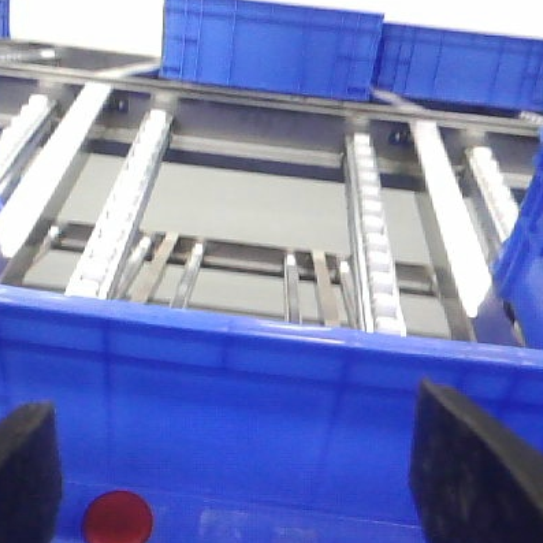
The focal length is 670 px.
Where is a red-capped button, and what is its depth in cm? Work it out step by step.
Position in the image: (118, 520)
Endpoints: (82, 524), (152, 524)
Size in the image = 152 - 82 = 70 px
Actual size ≈ 3.8 cm
Depth = focal length · actual size / size in the image = 670 · 3.8 / 70 = 36.4 cm
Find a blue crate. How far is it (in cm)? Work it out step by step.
Position in the image: (275, 48)
Endpoints: (164, 35), (374, 58)
Size in the image = √((374 - 164)² + (58 - 35)²) = 211 px
Actual size ≈ 41.7 cm
Depth = focal length · actual size / size in the image = 670 · 41.7 / 211 = 132.4 cm
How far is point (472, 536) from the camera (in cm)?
9.3
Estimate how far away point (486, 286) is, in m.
0.666
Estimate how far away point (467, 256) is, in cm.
71.0
